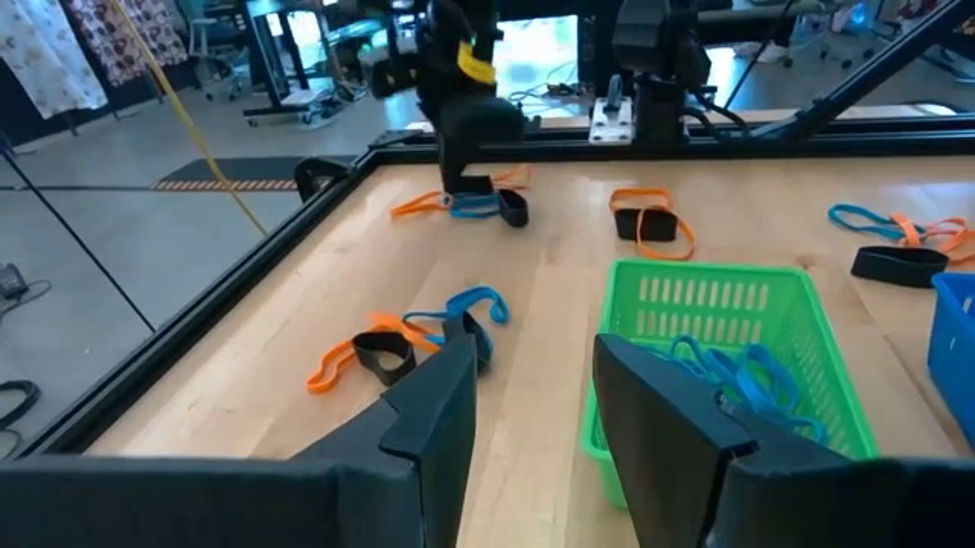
Suppose the blue basket at (x=952, y=332) gets bumped leftward in the photo. Does that move it toward the centre?
=> Yes.
If this image were split down the middle into two tiles, which tile would hold the blue basket at (x=952, y=332), right or left?
=> Right.
Which side of the green basket at (x=736, y=305) do I nudge, right or left, so it ends up closer to the middle of the image?
=> Right.
